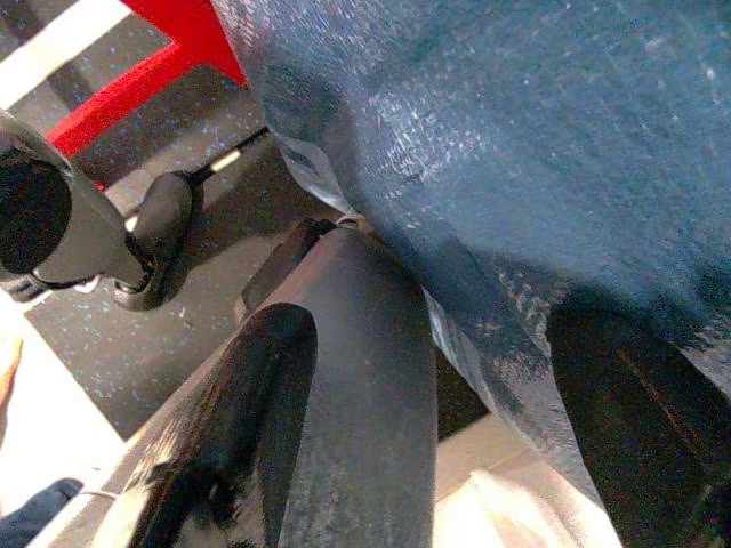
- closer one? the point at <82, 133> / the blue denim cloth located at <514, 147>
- The blue denim cloth located at <514, 147>.
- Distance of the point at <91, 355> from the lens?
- 63.9 cm.
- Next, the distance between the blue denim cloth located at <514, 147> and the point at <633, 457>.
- 5.7 cm.
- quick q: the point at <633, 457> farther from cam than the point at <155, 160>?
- No.
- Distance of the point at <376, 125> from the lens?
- 12.5 cm.
